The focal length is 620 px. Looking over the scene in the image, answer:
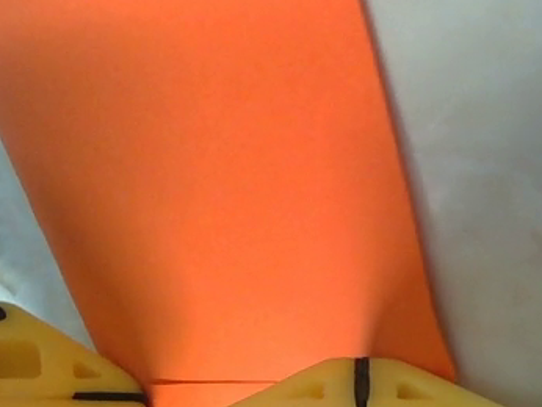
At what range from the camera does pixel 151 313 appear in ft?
0.45

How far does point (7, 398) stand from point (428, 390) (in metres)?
0.09

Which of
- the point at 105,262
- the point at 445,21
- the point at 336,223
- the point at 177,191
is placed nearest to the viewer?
the point at 445,21

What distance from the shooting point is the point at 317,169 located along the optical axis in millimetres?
92

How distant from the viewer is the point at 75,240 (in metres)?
0.15

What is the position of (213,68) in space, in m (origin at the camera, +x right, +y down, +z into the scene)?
(-0.009, -0.022, 0.101)

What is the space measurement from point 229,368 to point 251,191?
0.128 feet

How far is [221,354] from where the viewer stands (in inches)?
4.85

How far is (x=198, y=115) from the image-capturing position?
0.11 m

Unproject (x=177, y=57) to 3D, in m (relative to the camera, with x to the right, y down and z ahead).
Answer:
(-0.016, -0.025, 0.106)

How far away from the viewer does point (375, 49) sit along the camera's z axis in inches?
3.14

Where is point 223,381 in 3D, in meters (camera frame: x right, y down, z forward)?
(-0.009, 0.035, 0.126)

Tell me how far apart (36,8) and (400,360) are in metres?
0.10

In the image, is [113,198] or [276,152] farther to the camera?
[113,198]

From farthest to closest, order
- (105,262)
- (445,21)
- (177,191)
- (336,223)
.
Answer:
(105,262) → (177,191) → (336,223) → (445,21)

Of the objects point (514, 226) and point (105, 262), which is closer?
point (514, 226)

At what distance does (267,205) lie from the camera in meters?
0.10

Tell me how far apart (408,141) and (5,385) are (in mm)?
98

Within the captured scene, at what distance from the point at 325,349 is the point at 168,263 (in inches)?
1.57

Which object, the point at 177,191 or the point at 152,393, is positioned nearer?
the point at 177,191

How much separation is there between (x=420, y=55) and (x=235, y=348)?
6.9 cm

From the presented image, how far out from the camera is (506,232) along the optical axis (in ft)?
0.24

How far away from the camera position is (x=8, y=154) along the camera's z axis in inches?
6.47
